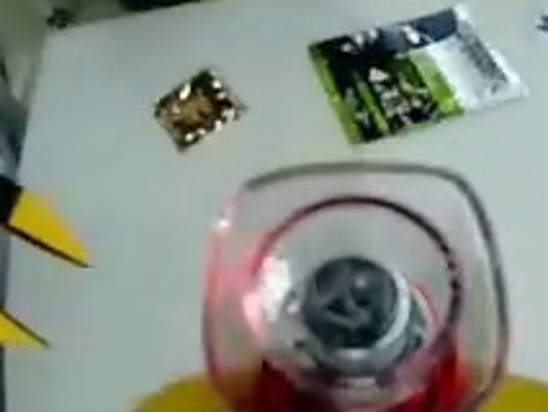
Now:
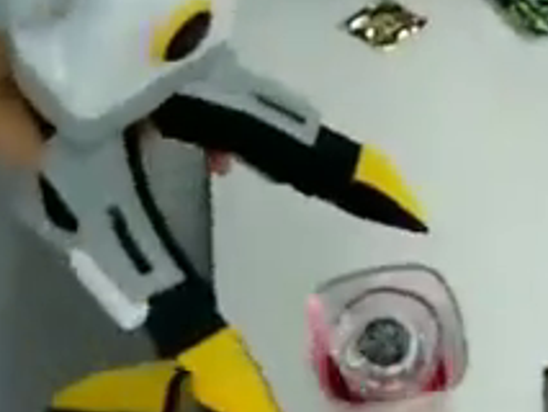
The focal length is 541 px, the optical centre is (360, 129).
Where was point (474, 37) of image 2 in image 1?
[294, 135]
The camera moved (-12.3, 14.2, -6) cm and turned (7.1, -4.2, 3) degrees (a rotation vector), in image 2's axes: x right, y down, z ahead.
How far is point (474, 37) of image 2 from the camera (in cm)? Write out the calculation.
Match in image 1: (294, 135)
Lens distortion: small
Corrected for the turn = (294, 135) rotated by (-7.1, 4.2, -3) degrees = (336, 205)
Disparity in y = 205 - 37 = 168 px
Pixels from centre = 205 - 129 = 76 px
Depth = (focal length * move down - pixels from centre * move ahead) / disparity = (541 * 14.2 - 76 * (-6)) / 168 = (7682.2 - (-456)) / 168 = 8138.2 / 168 = 48.4 cm
